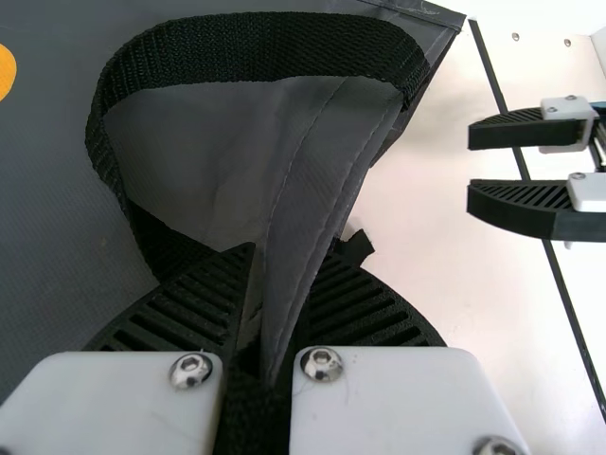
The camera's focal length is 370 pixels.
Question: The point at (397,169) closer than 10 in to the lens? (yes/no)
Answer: no

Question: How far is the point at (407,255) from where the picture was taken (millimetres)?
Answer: 381 mm, roughly.

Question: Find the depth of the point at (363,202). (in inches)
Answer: The depth is 14.7 in.

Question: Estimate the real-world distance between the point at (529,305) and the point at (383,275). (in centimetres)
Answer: roughly 21.3 cm

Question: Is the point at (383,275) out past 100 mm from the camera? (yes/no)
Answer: yes

